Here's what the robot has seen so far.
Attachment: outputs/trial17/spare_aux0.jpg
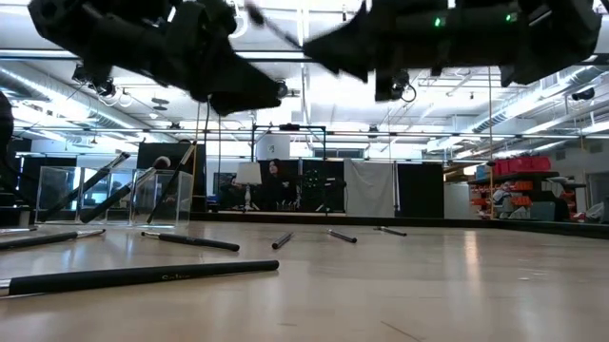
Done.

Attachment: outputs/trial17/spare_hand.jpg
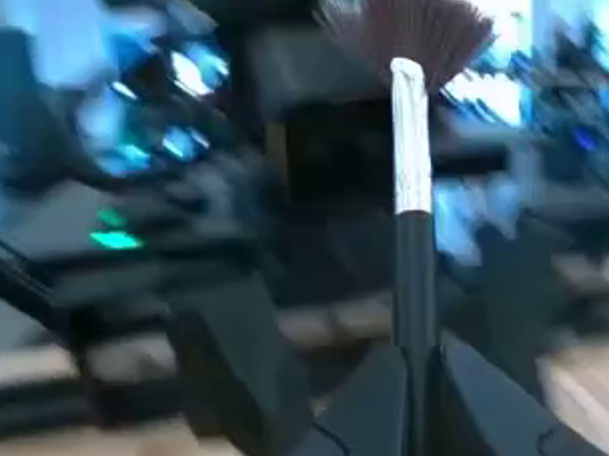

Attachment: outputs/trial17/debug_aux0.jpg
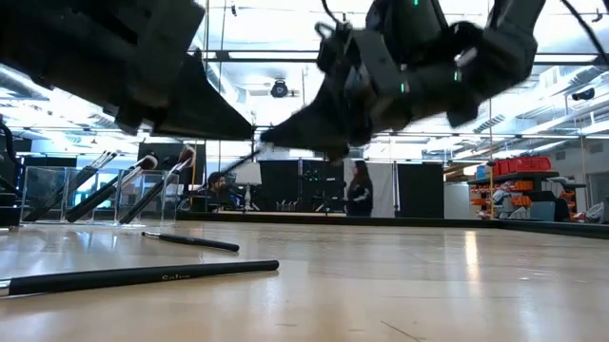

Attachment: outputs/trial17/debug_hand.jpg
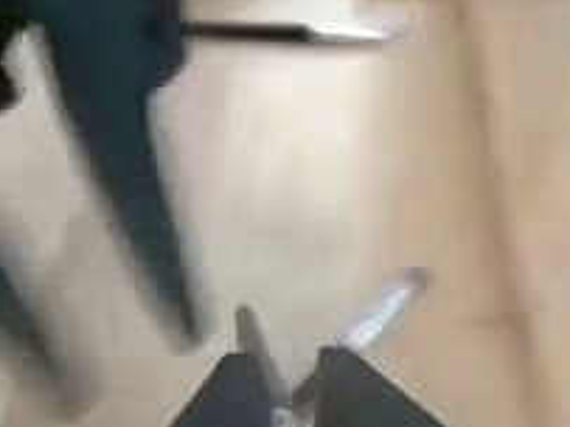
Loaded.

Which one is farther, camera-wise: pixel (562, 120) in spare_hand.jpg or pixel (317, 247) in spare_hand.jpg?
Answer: Pixel (562, 120) in spare_hand.jpg
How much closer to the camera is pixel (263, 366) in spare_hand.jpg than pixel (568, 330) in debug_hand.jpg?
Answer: 7.2 cm
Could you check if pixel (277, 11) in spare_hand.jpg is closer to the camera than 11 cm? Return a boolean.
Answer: False
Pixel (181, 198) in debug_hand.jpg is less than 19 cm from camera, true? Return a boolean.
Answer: False
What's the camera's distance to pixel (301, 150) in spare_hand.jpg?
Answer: 21.4 cm
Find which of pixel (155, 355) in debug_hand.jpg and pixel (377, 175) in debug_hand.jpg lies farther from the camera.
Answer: Pixel (377, 175) in debug_hand.jpg
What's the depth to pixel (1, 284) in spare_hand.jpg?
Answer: 49.3 cm
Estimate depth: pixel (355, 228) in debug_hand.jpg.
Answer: 27.8 cm
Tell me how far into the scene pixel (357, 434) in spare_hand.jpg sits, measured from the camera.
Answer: 7.0 cm
